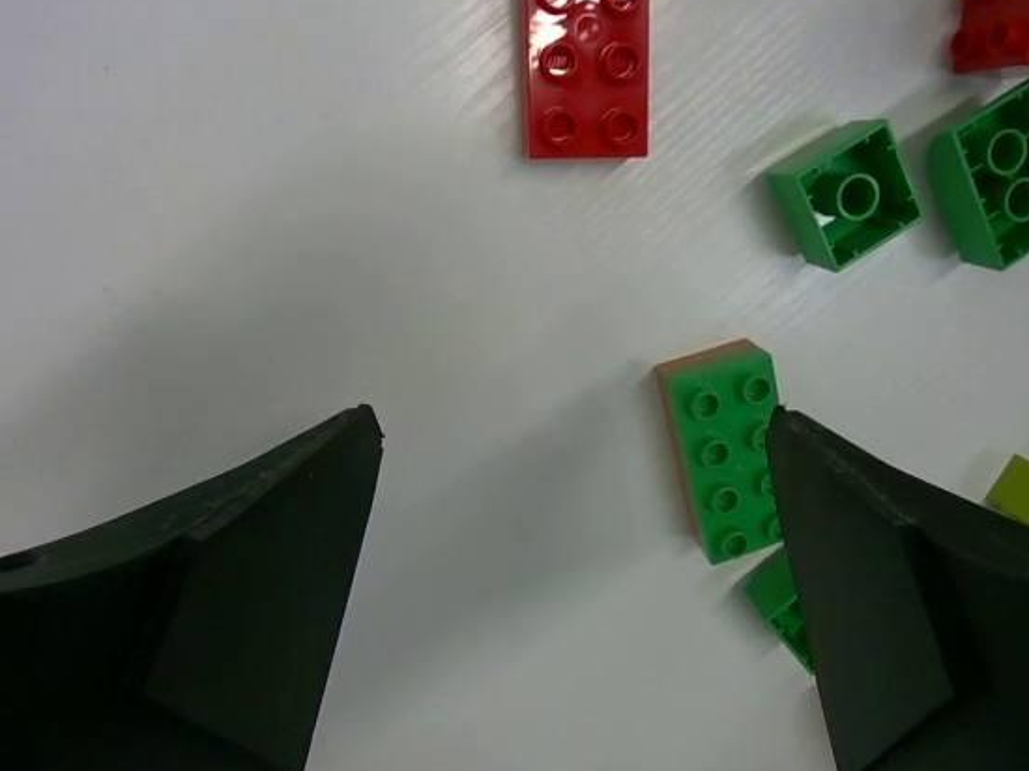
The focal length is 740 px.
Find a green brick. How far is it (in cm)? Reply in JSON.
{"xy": [844, 193], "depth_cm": 21.5}
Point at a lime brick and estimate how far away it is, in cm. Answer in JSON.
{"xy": [1028, 493], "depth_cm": 25.6}
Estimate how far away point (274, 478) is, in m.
0.105
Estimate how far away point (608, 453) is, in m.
0.232
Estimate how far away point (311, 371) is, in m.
0.207
